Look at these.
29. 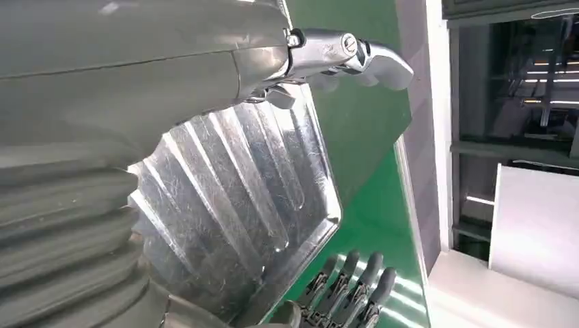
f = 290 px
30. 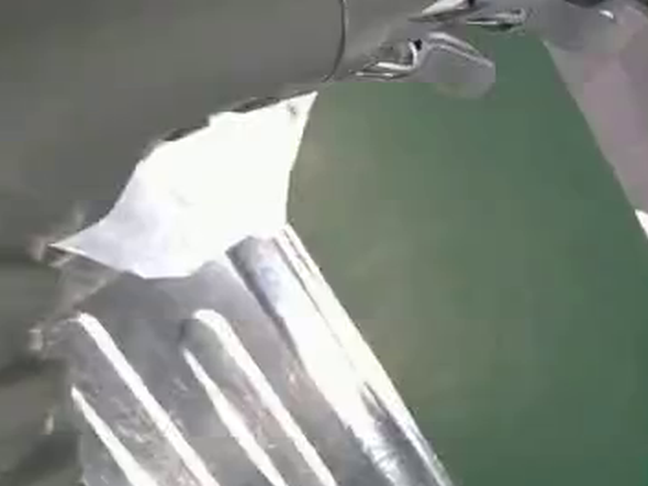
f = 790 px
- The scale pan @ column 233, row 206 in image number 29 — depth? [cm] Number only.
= 27.0
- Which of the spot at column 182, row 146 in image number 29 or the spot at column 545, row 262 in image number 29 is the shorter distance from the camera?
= spot at column 182, row 146 in image number 29
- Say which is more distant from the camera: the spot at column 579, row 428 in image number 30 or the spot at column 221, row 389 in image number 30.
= spot at column 579, row 428 in image number 30
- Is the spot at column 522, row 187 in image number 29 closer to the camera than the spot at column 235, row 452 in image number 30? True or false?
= False
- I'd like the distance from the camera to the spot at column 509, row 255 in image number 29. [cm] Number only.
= 218.8
